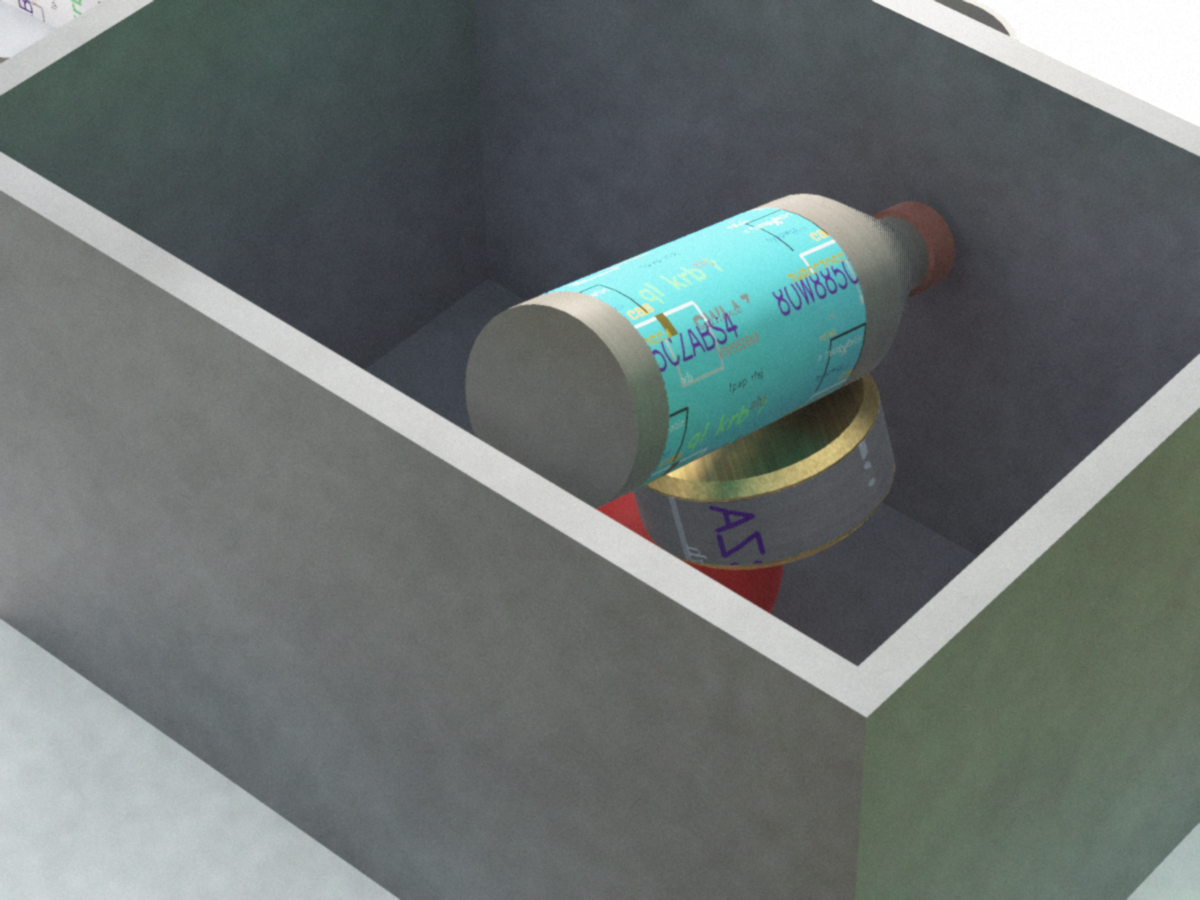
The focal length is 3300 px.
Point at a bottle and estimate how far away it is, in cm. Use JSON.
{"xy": [699, 340], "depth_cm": 95.7}
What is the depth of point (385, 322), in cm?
126.1
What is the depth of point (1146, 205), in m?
1.03
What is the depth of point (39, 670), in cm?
115.7
